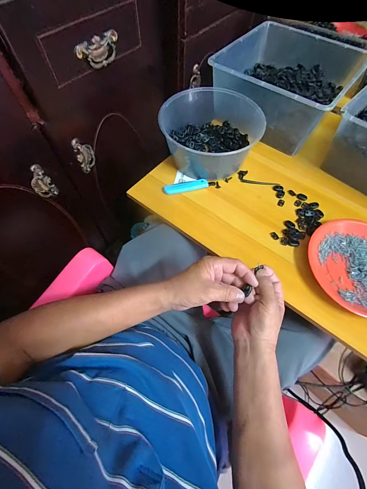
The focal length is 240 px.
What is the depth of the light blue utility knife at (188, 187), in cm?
54.6
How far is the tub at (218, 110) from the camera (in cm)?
56.3
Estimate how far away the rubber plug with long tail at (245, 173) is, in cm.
56.3
